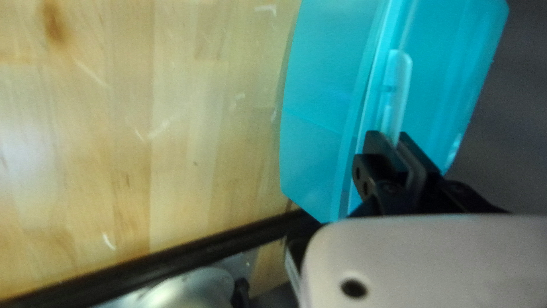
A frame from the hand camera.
Query: From the camera, how far is the point at <270, 268>?
Result: 0.417 m
Query: How far into the scene is the point at <400, 165>, counting from the camera?
Result: 0.135 m
Query: In this picture, how far from the camera is the point at <89, 46>?
Result: 0.173 m
